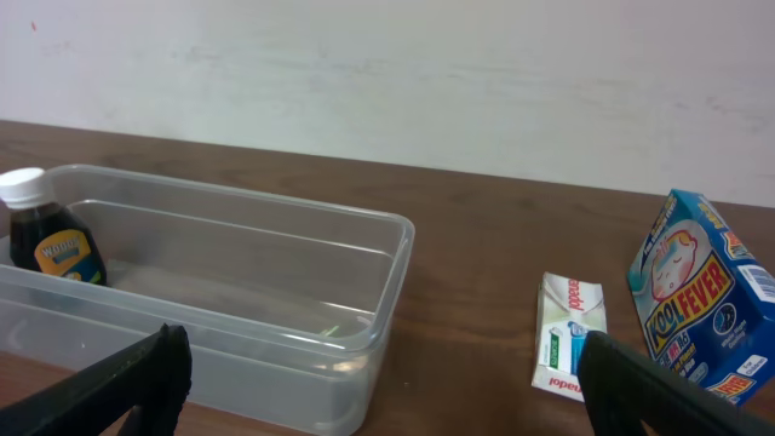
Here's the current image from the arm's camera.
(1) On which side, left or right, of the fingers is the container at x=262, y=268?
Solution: left
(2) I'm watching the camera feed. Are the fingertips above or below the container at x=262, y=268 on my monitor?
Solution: below
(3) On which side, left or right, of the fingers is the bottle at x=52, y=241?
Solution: left
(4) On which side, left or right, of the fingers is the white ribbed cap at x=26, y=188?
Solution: left
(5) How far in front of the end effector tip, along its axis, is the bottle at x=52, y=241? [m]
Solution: 0.190 meters
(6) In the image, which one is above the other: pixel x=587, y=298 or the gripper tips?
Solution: pixel x=587, y=298
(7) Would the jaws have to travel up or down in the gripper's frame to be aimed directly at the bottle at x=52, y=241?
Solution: down
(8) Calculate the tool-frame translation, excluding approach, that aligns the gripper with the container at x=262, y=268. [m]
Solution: left by 0.110 meters; down by 0.116 meters
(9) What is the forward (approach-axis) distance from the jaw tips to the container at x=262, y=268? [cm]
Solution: 22.6 centimeters
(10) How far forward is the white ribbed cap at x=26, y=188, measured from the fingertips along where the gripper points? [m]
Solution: 0.189 meters
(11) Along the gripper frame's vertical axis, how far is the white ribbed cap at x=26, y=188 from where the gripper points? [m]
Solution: down by 0.027 meters
